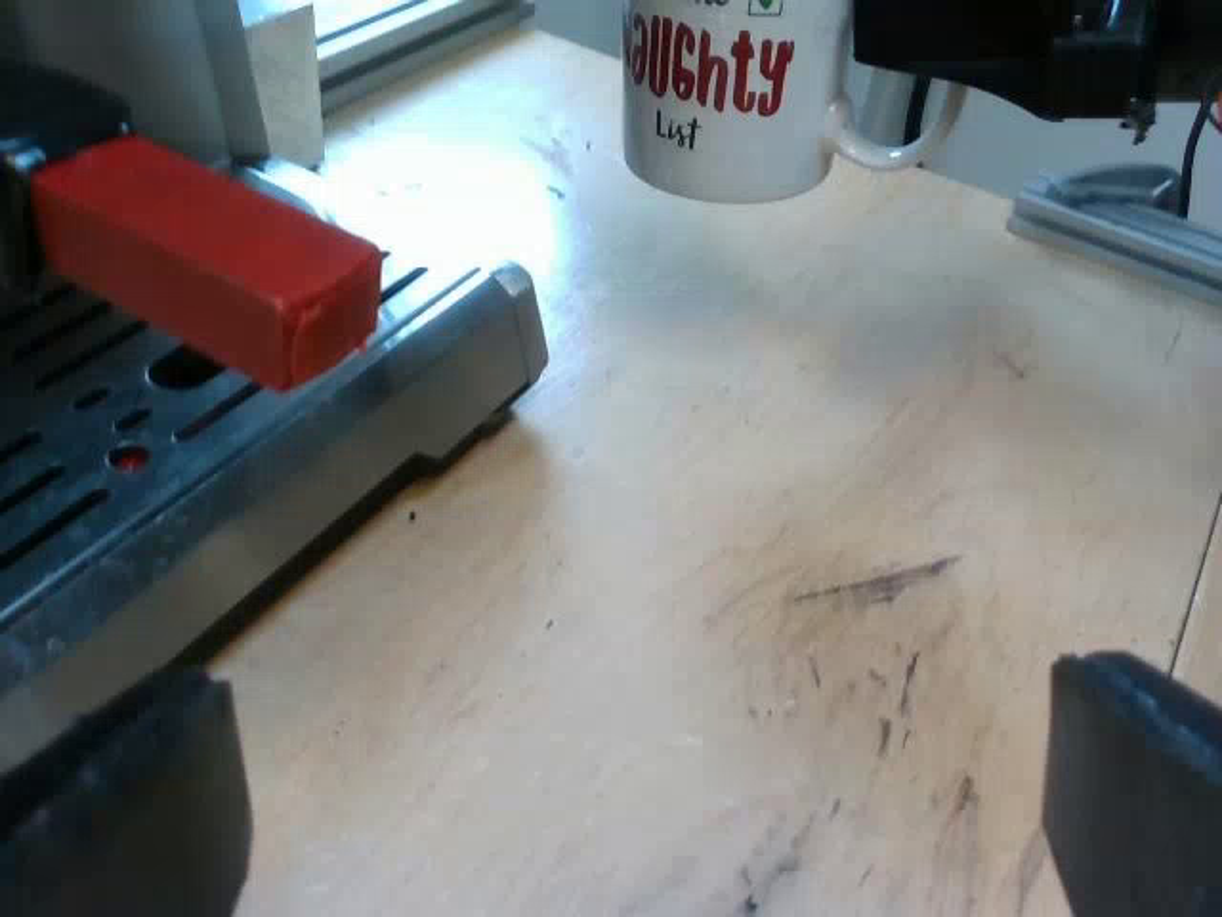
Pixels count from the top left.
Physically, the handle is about 0.049 m in length.
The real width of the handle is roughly 0.024 m.
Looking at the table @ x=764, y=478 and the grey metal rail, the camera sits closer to the table.
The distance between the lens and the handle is 0.152 m.
